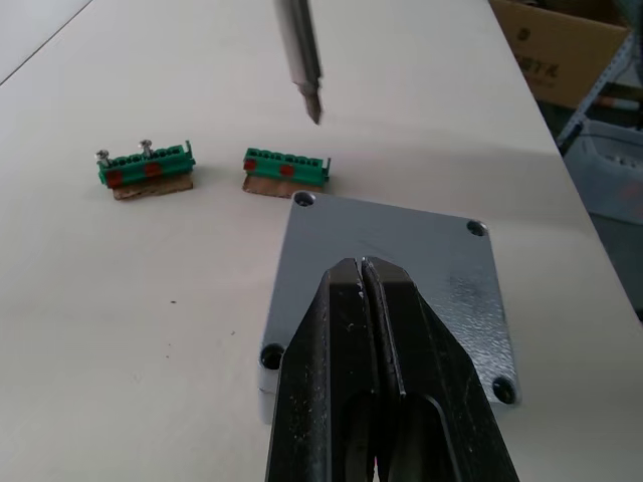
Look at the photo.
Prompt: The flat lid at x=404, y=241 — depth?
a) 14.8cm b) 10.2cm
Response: a)

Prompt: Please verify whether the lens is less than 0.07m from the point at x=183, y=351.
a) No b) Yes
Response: a)

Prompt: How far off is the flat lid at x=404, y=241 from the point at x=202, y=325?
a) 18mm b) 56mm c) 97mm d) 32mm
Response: c)

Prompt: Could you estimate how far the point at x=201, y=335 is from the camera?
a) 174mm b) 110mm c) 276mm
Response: a)

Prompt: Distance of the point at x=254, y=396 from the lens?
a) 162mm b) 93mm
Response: a)

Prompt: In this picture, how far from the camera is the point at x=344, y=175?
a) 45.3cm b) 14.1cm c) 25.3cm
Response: c)

